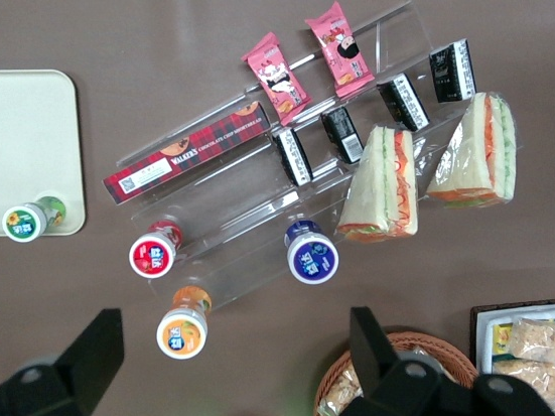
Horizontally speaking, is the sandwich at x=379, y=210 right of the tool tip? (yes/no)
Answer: yes
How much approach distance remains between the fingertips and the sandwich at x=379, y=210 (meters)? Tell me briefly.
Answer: Roughly 0.248 metres ahead of the tips.
